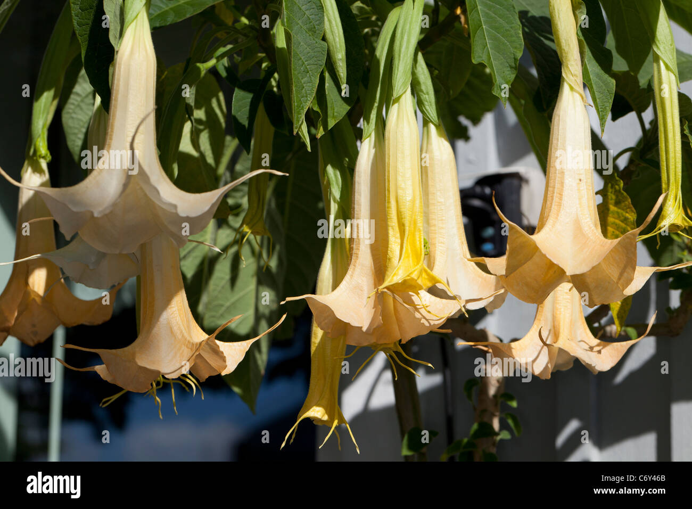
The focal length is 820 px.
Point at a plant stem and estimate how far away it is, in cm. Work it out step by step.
Pixel: (408, 402)
Edges: (402, 345), (414, 460)
Size in the image = sqrt((414 - 402)**2 + (460 - 345)**2) = 116 px
Physical size ~ 12.4 cm
Depth = focal length * physical size / size in the image = 820 * 12.4 / 116 = 87.7 cm
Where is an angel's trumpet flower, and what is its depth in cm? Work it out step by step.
Pixel: (385, 246)
Edges: (378, 346), (405, 92)
Size in the image = sqrt((405 - 378)**2 + (346 - 92)**2) = 255 px
Physical size ~ 18.2 cm
Depth = focal length * physical size / size in the image = 820 * 18.2 / 255 = 58.5 cm
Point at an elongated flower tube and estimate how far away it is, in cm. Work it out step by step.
Pixel: (320, 338)
Edges: (322, 444), (328, 133)
Size in the image = sqrt((328 - 322)**2 + (444 - 133)**2) = 311 px
Physical size ~ 24.3 cm
Depth = focal length * physical size / size in the image = 820 * 24.3 / 311 = 64.1 cm
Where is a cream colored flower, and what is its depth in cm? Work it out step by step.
Pixel: (166, 331)
Edges: (146, 391), (171, 239)
Size in the image = sqrt((171 - 146)**2 + (391 - 239)**2) = 154 px
Physical size ~ 11.1 cm
Depth = focal length * physical size / size in the image = 820 * 11.1 / 154 = 59.1 cm
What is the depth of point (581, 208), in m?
0.558
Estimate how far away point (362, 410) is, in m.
1.239
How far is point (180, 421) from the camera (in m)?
1.252
